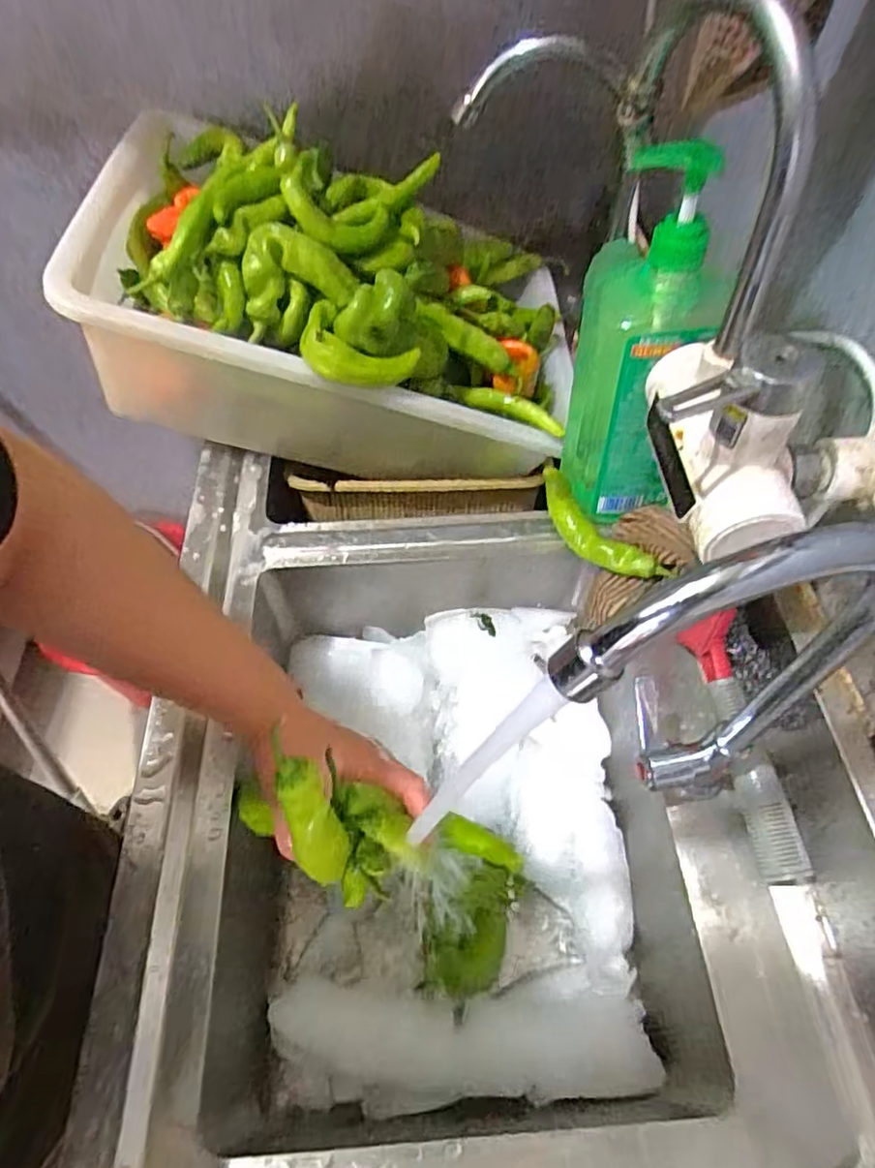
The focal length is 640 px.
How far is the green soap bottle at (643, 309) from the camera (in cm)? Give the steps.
Opposite edges: (707, 141), (588, 518)
Real size ~ 29.9 cm
Size in pixels = sqrt((707 - 588)**2 + (518 - 141)**2) = 395 px
Depth = focal length * real size / size in pixels = 640 * 29.9 / 395 = 48.4 cm
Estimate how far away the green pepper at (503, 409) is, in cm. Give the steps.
Opposite edges: (457, 389), (563, 428)
Real size ~ 11.0 cm
Size in pixels = sqrt((563 - 457)**2 + (428 - 389)**2) = 113 px
Depth = focal length * real size / size in pixels = 640 * 11.0 / 113 = 62.3 cm
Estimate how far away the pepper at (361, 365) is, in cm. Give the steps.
Opposite edges: (305, 324), (410, 377)
Real size ~ 9.9 cm
Size in pixels = sqrt((410 - 305)**2 + (377 - 324)**2) = 118 px
Depth = focal length * real size / size in pixels = 640 * 9.9 / 118 = 53.7 cm
